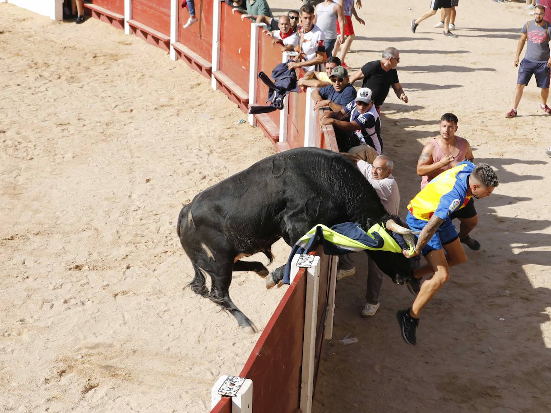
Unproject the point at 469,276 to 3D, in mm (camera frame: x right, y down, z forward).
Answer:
(1897, 681, 12879)

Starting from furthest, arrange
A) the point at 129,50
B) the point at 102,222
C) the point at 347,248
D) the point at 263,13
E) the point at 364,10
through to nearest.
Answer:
the point at 364,10 > the point at 129,50 > the point at 263,13 > the point at 102,222 > the point at 347,248

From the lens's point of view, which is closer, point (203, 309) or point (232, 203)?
point (232, 203)

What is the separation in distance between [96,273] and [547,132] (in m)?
10.3

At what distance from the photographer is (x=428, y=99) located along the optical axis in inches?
940

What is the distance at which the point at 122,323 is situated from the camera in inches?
435

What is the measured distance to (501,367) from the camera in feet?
33.2

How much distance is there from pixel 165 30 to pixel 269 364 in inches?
870

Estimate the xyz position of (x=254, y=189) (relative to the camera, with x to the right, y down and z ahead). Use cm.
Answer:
(-15, -12, 939)

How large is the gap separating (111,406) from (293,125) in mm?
8843

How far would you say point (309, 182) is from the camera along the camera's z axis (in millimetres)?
8936

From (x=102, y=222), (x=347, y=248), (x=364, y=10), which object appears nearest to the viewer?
(x=347, y=248)

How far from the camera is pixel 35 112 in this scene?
21337 mm

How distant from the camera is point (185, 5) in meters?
25.8

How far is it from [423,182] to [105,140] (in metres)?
7.45

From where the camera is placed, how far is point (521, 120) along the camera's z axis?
21.8 metres

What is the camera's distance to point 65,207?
1530 centimetres

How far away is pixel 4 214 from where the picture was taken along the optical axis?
583 inches

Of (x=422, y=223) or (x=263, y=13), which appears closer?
(x=422, y=223)

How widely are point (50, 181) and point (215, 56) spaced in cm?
793

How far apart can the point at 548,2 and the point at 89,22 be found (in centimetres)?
1222

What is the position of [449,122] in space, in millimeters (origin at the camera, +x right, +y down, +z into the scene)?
(1651, -800, 12521)

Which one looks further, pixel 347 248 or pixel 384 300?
pixel 384 300
